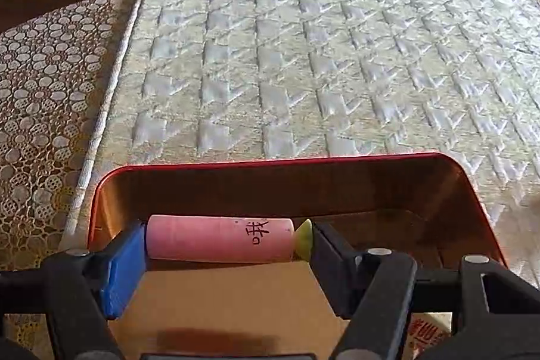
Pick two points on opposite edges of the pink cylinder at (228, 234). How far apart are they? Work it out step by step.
True size ≈ 1.7 cm
Endpoints: (228, 264), (229, 217)
Apparent size = √((229 - 228)² + (264 - 217)²) = 47 px
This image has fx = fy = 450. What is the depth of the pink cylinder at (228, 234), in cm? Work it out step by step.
Distance = focal length × true size / apparent size = 450 × 1.7 / 47 = 16.3 cm
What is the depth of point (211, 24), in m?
0.390
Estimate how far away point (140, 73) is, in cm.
34.0
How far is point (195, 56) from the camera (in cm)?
35.9
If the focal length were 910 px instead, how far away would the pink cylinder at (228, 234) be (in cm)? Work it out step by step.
Distance = focal length × true size / apparent size = 910 × 1.7 / 47 = 32.9 cm
